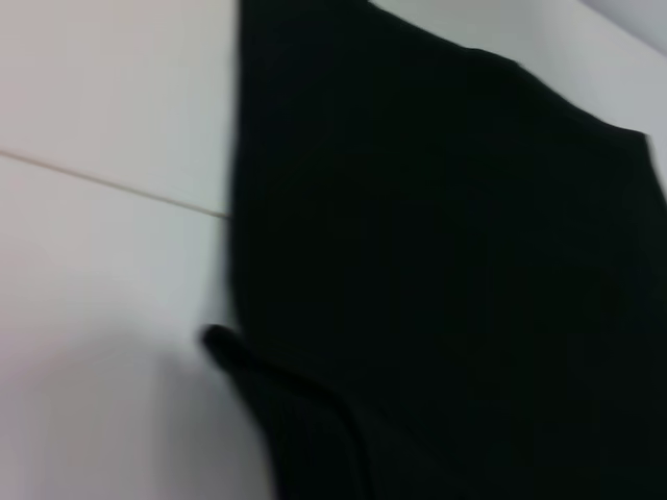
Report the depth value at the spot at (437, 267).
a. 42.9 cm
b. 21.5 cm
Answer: a. 42.9 cm
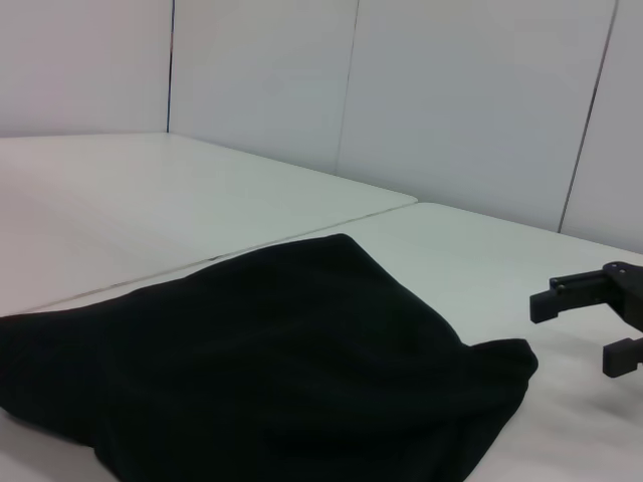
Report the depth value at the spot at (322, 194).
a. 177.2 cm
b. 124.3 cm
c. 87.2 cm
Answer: c. 87.2 cm
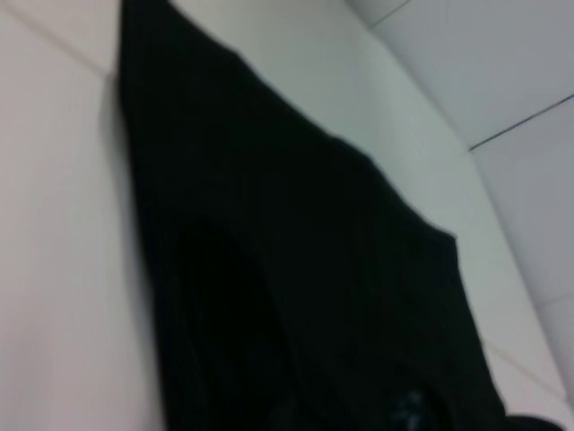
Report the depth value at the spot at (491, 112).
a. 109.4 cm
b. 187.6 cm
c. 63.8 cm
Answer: a. 109.4 cm
